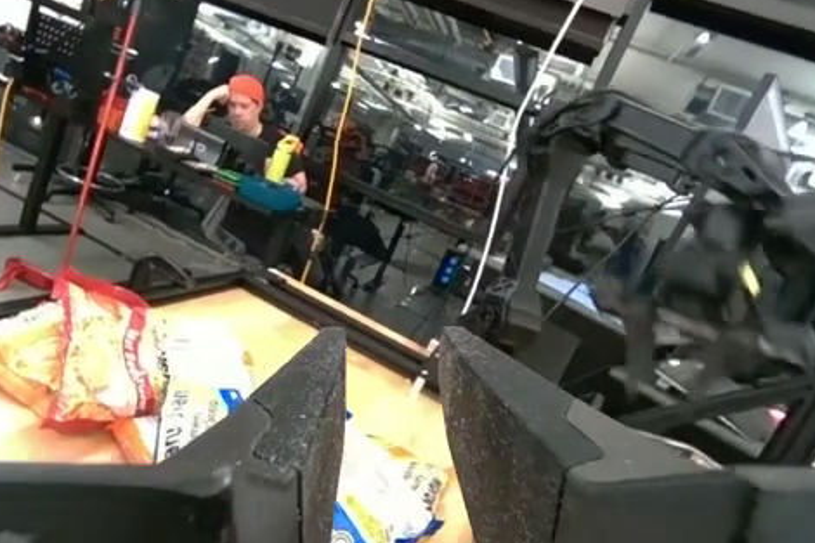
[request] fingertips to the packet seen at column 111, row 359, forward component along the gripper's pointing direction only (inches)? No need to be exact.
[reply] 11 inches
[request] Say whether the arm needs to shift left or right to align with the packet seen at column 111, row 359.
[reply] left
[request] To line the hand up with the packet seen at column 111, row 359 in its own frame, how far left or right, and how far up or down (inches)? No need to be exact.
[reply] 7 inches to the left, then 7 inches down
